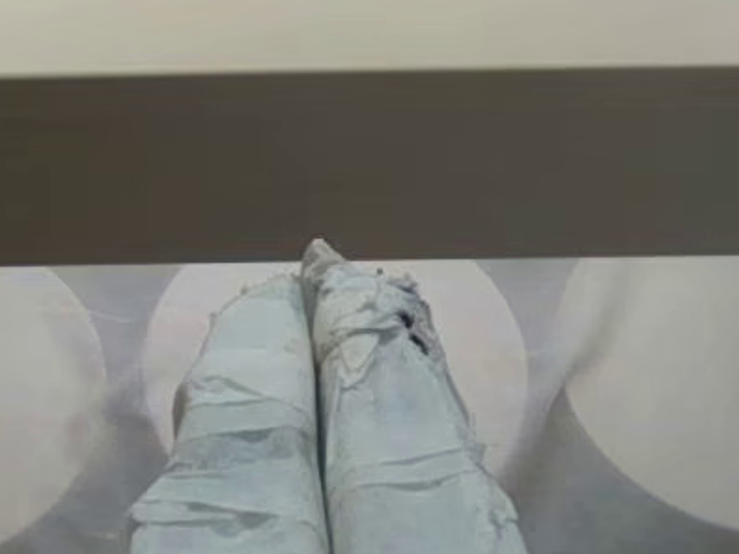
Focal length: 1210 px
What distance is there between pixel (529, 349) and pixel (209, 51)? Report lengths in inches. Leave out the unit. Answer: 18.8
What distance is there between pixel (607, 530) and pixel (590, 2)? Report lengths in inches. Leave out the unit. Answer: 17.4
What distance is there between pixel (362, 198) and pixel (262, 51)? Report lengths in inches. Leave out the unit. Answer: 2.6
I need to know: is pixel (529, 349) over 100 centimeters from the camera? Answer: Nope.
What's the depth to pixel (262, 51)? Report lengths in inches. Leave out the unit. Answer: 13.0
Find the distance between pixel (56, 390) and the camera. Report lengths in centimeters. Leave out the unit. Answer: 72.4
